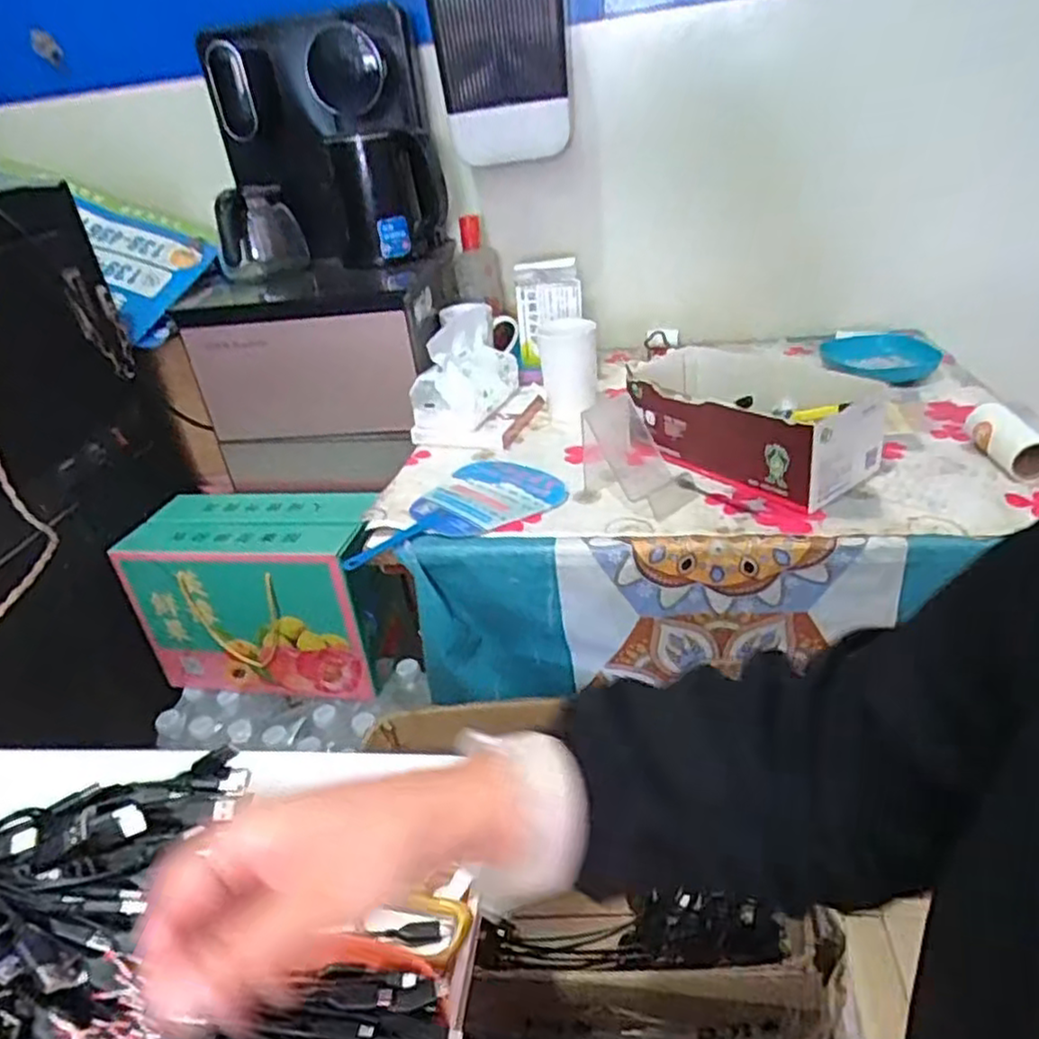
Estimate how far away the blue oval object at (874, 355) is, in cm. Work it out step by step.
Endpoints: (820, 357), (943, 357)
Actual size ≈ 17.0 cm
Size in the image = 943 - 820 = 123 px
Focal length ≈ 720 px
Distance from the camera = focal length · actual size / size in the image = 720 · 17.0 / 123 = 99.5 cm
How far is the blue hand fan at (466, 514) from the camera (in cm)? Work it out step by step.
Endpoints: (342, 565), (565, 485)
Actual size ≈ 26.1 cm
Size in the image = √((565 - 342)² + (565 - 485)²) = 237 px
Distance from the camera = focal length · actual size / size in the image = 720 · 26.1 / 237 = 79.3 cm
